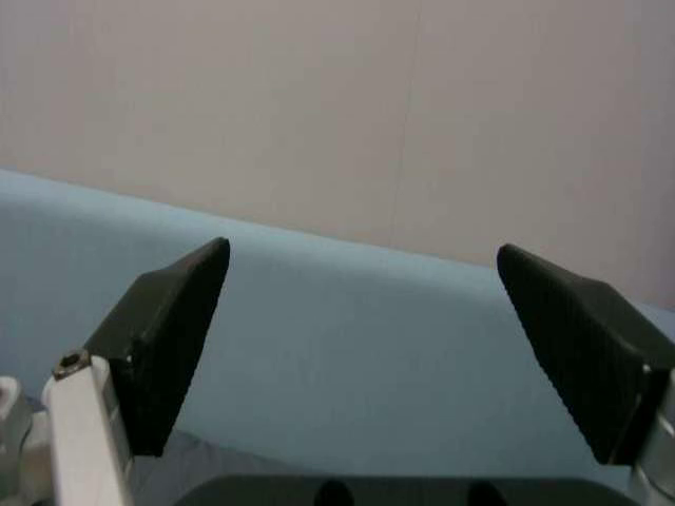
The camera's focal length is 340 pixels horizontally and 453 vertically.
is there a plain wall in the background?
yes, there is
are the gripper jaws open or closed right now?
The gripper jaws are open.
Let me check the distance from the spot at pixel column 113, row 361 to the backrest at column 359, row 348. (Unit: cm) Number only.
31.2
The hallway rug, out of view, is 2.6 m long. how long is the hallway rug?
2.6 m
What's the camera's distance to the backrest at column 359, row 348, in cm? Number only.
36.9
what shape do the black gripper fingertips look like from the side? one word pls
wedge
